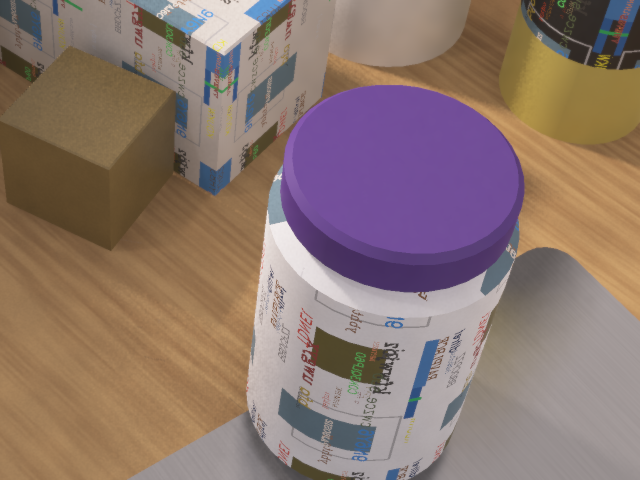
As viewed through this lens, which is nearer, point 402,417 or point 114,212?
point 402,417

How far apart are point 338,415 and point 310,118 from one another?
85 millimetres

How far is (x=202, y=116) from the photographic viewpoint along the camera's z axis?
1.477 feet

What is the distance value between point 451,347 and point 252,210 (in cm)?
14.4

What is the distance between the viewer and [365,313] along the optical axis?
0.332 metres

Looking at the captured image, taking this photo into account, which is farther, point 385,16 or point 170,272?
point 385,16

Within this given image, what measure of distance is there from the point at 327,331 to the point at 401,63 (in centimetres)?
21.2

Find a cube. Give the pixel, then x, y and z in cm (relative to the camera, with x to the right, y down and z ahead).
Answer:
(88, 146), at (-7.5, -3.0, 42.8)

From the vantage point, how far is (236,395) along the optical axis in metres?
0.424

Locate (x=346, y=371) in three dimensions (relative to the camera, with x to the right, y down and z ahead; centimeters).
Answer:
(0.7, 3.5, 35.3)

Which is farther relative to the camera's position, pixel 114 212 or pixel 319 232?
pixel 114 212

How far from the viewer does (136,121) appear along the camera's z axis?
17.21 inches

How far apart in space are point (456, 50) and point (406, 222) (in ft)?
0.757

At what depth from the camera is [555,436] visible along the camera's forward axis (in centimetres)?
42.6

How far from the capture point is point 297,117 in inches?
19.84

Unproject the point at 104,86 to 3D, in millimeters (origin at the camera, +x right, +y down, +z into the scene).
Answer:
(-73, -52, 446)

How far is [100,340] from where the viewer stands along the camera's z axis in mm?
432

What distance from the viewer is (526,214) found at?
19.19 inches
